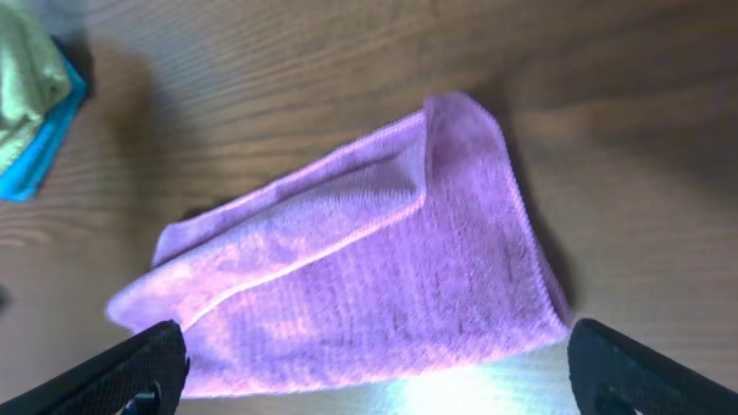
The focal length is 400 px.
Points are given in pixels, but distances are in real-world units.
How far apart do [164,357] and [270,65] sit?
0.22m

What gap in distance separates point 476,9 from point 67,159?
1.324 ft

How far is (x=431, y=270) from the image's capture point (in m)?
0.20

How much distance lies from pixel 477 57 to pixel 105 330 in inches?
14.76

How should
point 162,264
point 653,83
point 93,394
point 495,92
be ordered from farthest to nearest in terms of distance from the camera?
point 162,264 > point 495,92 > point 653,83 > point 93,394

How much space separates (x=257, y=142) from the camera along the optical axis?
26.8 cm

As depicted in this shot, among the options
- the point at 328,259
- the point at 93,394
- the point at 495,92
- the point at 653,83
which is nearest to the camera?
the point at 93,394

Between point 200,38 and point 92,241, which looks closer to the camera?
point 200,38

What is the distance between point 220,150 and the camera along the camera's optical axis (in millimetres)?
285

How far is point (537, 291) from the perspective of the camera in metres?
0.18

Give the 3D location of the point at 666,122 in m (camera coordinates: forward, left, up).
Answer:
(0.160, -0.122, 0.035)

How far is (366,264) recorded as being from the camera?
0.741ft

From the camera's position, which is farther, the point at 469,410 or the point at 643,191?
the point at 469,410

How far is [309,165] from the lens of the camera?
243mm

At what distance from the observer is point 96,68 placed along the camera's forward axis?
368mm

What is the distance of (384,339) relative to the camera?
0.21 meters

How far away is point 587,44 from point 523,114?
1.54 inches

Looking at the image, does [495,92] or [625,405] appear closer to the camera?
[625,405]

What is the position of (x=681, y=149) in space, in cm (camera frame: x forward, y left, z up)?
(15.8, -12.6, 2.3)

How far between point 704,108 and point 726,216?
43mm

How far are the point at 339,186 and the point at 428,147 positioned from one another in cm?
5.0

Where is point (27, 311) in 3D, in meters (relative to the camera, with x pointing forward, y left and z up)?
(0.420, 0.365, -0.111)

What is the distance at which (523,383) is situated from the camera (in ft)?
0.60
